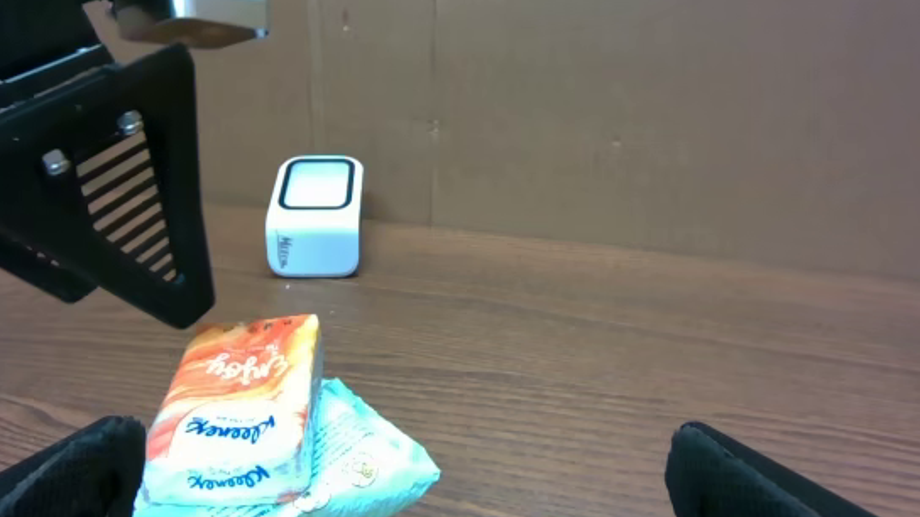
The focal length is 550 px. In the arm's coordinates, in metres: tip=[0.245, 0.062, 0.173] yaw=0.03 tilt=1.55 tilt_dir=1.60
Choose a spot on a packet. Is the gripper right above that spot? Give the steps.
Packet: pixel (230, 440)
Where the gripper would land: below the picture
Offset right in the picture: about -0.056 m
Offset up in the picture: about 0.059 m
Picture right, in the arm's axes = (cos(yaw), sin(yaw)) = (cos(0.03), sin(0.03)) = (1.000, 0.030)
Picture up, in the arm's axes = (-sin(yaw), cos(yaw)) = (-0.030, 1.000)
Move = offset right * picture right + offset up * picture up = -0.056 * (1.000, 0.030) + 0.059 * (-0.030, 1.000) = (-0.058, 0.057) m
New position = tip + move = (0.245, 0.062) + (-0.058, 0.057) = (0.187, 0.119) m
Distance to move = sqrt((-0.058)^2 + 0.057^2) = 0.081 m
Lined up (within 0.02 m)? 0.081 >= 0.02, so no
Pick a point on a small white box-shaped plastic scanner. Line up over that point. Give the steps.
Small white box-shaped plastic scanner: pixel (313, 215)
Where the gripper would land: below the picture
Offset right in the picture: about -0.093 m
Offset up in the picture: about 0.412 m
Picture right, in the arm's axes = (cos(yaw), sin(yaw)) = (cos(0.03), sin(0.03)) = (1.000, 0.030)
Picture up, in the arm's axes = (-sin(yaw), cos(yaw)) = (-0.030, 1.000)
Move = offset right * picture right + offset up * picture up = -0.093 * (1.000, 0.030) + 0.412 * (-0.030, 1.000) = (-0.105, 0.409) m
New position = tip + move = (0.245, 0.062) + (-0.105, 0.409) = (0.140, 0.471) m
Distance to move = sqrt((-0.105)^2 + 0.409^2) = 0.422 m
Lined up already (within 0.02 m)? 0.422 >= 0.02, so no
